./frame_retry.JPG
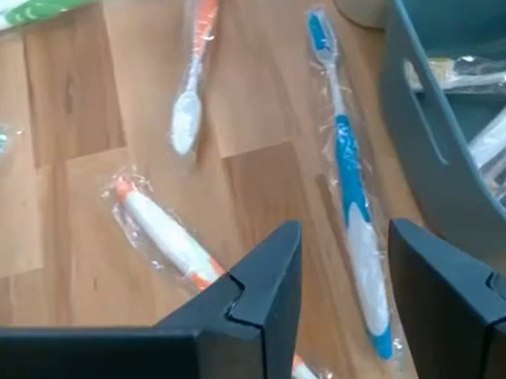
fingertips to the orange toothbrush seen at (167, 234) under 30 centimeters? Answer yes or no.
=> yes
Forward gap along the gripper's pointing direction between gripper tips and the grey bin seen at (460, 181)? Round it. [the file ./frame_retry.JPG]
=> It's 5 centimeters.
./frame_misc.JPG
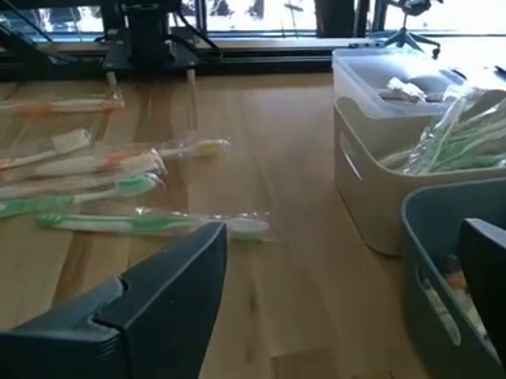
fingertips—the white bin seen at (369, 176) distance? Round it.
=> My estimate: 20 centimeters.
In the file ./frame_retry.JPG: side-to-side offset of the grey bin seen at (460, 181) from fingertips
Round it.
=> It comes to 4 centimeters to the right.
